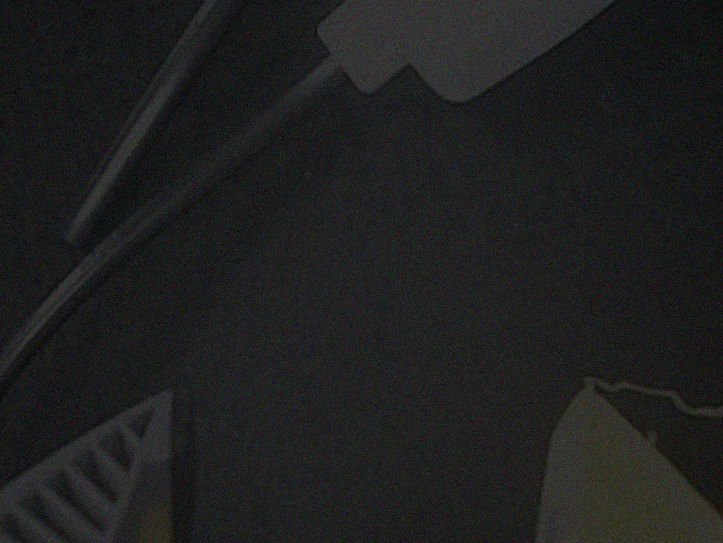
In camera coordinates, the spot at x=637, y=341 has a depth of 0.134 m.
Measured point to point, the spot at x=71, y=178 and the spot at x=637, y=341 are 0.086 m apart.
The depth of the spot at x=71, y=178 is 0.161 m.
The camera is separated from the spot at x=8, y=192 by 0.164 m.
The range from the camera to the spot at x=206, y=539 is 0.147 m.
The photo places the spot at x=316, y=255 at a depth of 0.147 m.
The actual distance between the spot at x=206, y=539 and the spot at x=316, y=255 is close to 0.043 m.
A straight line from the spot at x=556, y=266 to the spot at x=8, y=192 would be 0.086 m long.
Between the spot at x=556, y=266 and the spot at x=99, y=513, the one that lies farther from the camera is the spot at x=556, y=266.
